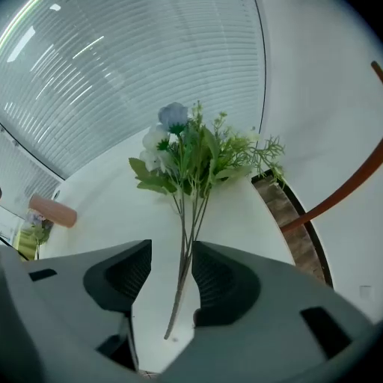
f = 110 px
Distance of pixel (251, 115) from the lens?
A: 17.7 inches
B: 37.0 inches
C: 8.5 inches
Answer: A: 17.7 inches
distance camera pixel (86, 170)
A: 3.2 inches
B: 12.9 inches
C: 6.4 inches
Answer: B: 12.9 inches
Which lies at the greater depth: pixel (248, 193) or pixel (138, 105)?
A: pixel (138, 105)
B: pixel (248, 193)
Answer: A: pixel (138, 105)
Report the depth value at pixel (105, 100).
A: 9.1 inches
B: 3.9 inches
C: 5.9 inches
Answer: A: 9.1 inches
What's the range from the camera to pixel (107, 204)?
A: 24.8 inches
B: 14.6 inches
C: 8.6 inches
Answer: C: 8.6 inches
Report the depth value at pixel (241, 120).
A: 18.2 inches
B: 10.8 inches
C: 6.4 inches
D: 30.6 inches
Answer: A: 18.2 inches
